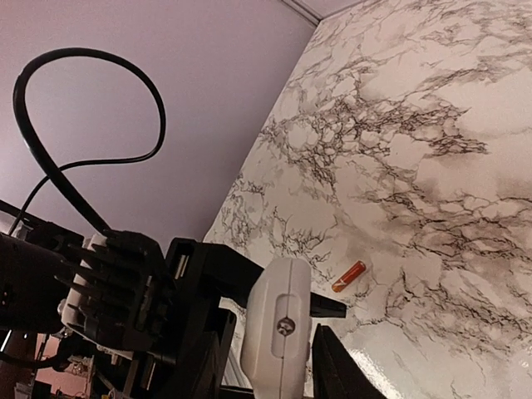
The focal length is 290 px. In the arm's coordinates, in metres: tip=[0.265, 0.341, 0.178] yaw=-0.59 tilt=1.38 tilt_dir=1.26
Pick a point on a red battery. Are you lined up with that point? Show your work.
Red battery: at (359, 268)
Where the gripper would land, going straight down: (444, 354)
Gap right in the image ≈ -0.060 m
Gap up in the image ≈ 0.111 m
Image right, in the arm's axes = (cos(yaw), sin(yaw)) = (cos(-0.59), sin(-0.59)) = (0.831, -0.556)
Image up, in the arm's axes = (-sin(yaw), cos(yaw)) = (0.556, 0.831)
Move = gap right * image right + gap up * image up = -0.060 * (0.831, -0.556) + 0.111 * (0.556, 0.831) = (0.012, 0.126) m
Goal = tip + move = (0.265, 0.341) + (0.012, 0.126) = (0.277, 0.467) m
Length of the move = sqrt(0.012^2 + 0.126^2) = 0.127 m
Lined up (within 0.02 m)? 0.127 >= 0.02, so no
